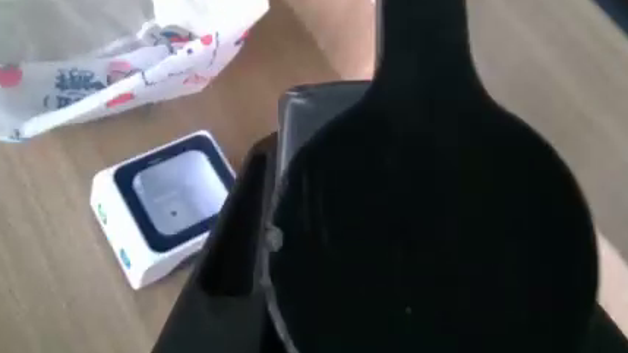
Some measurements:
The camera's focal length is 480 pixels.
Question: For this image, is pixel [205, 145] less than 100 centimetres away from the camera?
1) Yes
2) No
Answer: 1) Yes

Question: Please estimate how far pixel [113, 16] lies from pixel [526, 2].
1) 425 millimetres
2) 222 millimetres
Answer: 1) 425 millimetres

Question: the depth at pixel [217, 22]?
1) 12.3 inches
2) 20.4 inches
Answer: 2) 20.4 inches

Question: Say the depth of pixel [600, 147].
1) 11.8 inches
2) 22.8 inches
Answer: 1) 11.8 inches

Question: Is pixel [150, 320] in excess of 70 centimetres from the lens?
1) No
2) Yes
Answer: 1) No

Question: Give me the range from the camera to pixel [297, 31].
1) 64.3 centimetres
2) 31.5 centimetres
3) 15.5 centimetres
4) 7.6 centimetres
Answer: 1) 64.3 centimetres

